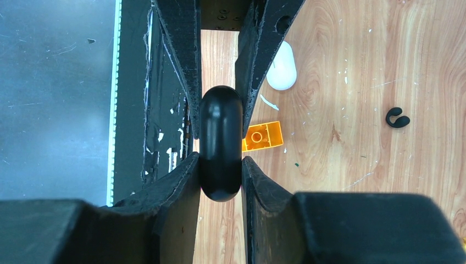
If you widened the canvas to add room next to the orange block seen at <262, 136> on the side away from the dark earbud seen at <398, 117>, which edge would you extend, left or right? Left
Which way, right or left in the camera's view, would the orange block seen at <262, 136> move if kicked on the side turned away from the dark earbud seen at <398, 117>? Right
